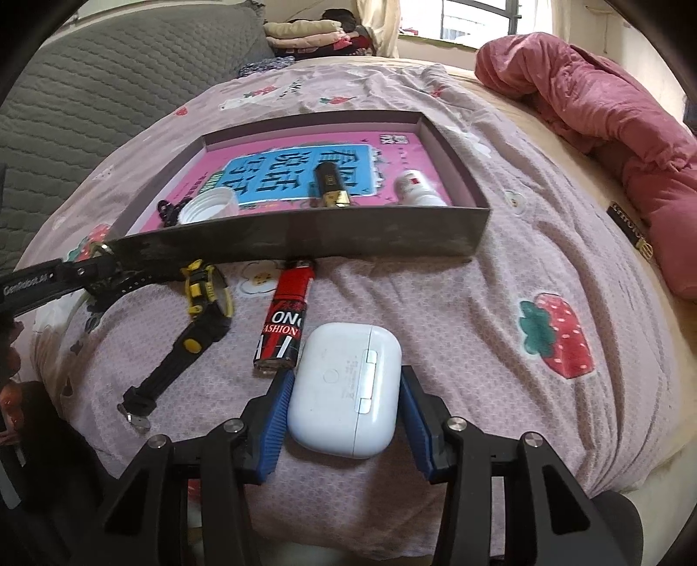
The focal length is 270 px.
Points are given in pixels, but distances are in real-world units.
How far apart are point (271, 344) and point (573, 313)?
0.618ft

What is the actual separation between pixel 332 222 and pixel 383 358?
0.08m

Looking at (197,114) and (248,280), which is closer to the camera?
(248,280)

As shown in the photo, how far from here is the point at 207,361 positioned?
134mm

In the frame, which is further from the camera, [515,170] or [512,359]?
[515,170]

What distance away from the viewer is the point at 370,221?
0.14 m

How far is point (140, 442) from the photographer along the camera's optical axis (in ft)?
0.36

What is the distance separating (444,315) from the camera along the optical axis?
0.14 metres

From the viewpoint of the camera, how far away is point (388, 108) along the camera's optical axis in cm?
36.8

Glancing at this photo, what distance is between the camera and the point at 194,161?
0.894ft

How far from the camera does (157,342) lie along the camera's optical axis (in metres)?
0.14

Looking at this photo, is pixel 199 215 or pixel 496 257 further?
pixel 199 215

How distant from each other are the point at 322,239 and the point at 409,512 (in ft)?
0.51

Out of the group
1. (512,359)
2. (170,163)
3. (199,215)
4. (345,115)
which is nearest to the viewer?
(512,359)

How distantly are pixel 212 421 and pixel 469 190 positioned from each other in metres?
0.21

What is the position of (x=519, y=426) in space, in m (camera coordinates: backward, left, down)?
(-0.103, -0.087, 0.061)

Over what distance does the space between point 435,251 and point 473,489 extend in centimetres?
14.2

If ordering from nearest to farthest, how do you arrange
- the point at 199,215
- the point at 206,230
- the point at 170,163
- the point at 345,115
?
the point at 206,230 → the point at 199,215 → the point at 170,163 → the point at 345,115

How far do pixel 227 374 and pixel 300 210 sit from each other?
0.10 m

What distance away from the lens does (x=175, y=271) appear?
16.5 cm

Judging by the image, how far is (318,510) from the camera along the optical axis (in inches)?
3.82

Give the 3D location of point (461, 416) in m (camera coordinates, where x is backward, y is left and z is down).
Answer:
(-0.108, -0.053, 0.051)

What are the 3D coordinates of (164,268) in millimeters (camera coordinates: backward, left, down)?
(-165, 137, -27)
